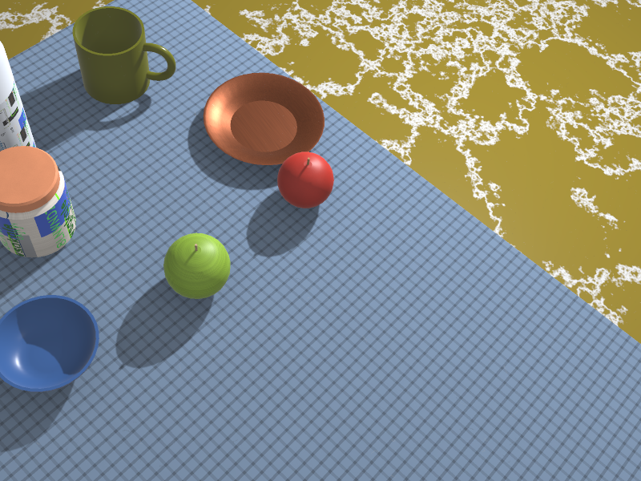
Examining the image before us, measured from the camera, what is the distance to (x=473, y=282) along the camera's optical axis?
86.6 cm

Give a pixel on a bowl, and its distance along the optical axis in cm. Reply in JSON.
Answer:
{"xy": [46, 343], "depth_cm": 77.2}

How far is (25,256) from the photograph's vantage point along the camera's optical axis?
816mm

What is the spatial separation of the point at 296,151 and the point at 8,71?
0.328 m

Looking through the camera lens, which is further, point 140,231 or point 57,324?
point 140,231

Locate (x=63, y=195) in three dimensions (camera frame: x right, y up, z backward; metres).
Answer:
(-0.259, 0.046, -0.784)

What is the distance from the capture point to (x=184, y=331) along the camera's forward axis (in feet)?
2.619

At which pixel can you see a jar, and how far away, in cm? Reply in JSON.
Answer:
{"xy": [34, 203], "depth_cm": 75.0}

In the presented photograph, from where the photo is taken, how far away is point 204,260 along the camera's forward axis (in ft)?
2.543

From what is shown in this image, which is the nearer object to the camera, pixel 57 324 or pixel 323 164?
pixel 57 324

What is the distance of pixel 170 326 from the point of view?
2.623 feet

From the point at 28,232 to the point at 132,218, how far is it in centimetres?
12.1

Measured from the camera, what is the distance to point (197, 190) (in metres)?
0.893

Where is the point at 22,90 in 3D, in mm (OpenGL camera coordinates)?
(-363, 182, -944)

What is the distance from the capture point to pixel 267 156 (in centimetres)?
91.6

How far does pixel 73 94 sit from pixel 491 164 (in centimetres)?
120.2

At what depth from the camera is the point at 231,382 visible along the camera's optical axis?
2.540ft

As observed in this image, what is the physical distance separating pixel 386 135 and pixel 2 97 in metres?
1.283

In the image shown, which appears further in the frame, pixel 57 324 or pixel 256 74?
pixel 256 74
